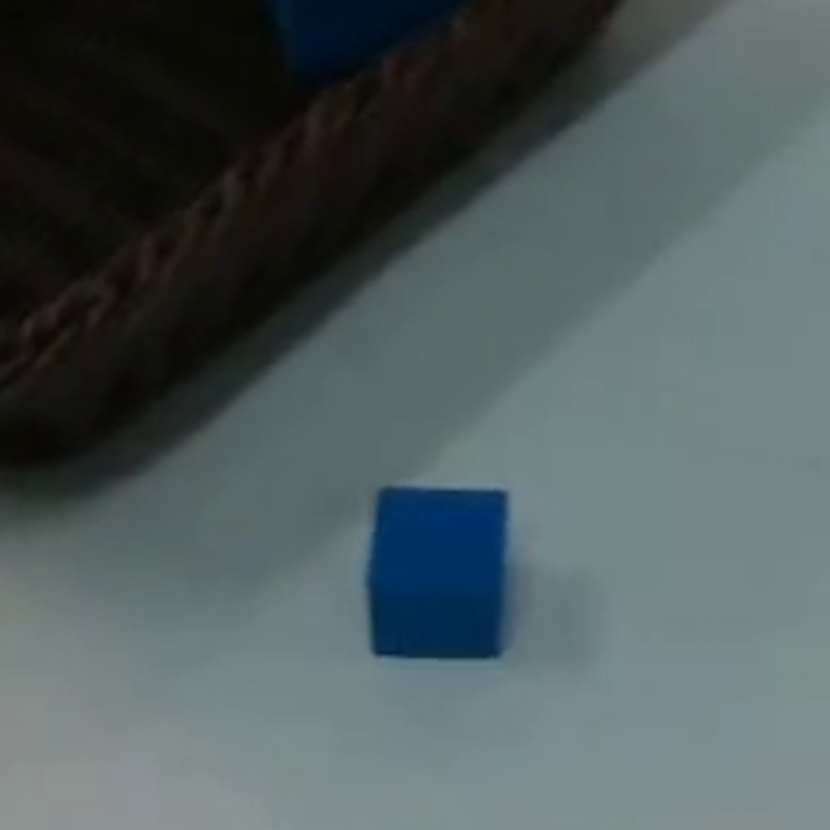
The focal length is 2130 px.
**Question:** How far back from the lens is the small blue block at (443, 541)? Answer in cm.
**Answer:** approx. 46cm

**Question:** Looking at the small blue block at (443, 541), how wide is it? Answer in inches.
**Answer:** approx. 1in

